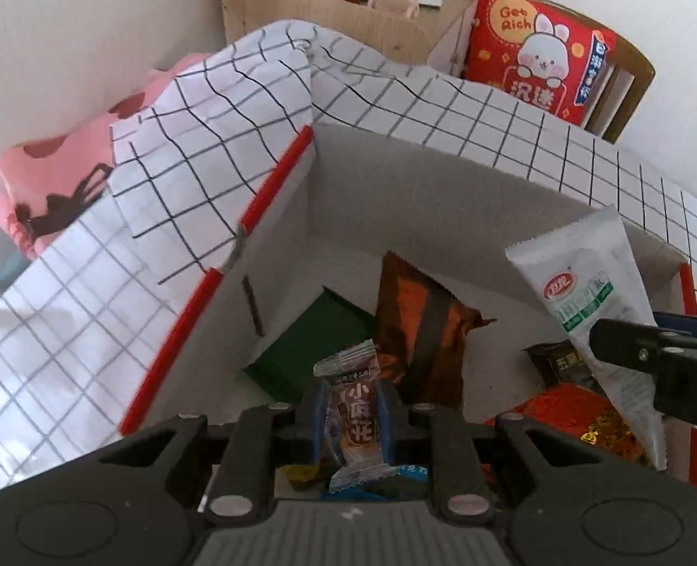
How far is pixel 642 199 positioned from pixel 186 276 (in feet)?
1.628

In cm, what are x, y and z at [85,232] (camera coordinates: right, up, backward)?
(-21.6, 4.2, -27.9)

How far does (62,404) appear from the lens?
221 millimetres

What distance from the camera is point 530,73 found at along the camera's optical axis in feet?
2.543

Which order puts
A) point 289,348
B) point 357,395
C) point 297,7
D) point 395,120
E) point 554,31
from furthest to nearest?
point 554,31 > point 297,7 > point 395,120 > point 289,348 > point 357,395

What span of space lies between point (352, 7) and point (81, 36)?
0.354m

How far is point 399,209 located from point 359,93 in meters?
0.228

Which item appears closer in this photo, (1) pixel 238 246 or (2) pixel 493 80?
(1) pixel 238 246

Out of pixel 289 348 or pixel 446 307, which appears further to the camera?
pixel 289 348

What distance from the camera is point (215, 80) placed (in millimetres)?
402

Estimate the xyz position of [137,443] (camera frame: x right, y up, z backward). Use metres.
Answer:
(-0.046, -0.035, -0.075)

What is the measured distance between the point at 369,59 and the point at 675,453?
53.5 centimetres

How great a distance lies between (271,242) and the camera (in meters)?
0.228

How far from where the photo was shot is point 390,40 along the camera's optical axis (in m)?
0.473

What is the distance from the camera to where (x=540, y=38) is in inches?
28.25

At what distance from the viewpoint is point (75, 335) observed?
0.819ft

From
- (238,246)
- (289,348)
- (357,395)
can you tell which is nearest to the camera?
(357,395)

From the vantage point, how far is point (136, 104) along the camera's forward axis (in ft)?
1.380

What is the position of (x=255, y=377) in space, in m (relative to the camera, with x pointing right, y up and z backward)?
(-0.059, -0.060, -0.247)

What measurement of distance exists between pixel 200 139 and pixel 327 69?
0.576ft

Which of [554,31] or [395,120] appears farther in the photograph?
[554,31]

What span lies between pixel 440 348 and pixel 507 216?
9.7cm

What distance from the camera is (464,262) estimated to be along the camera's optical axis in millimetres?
289
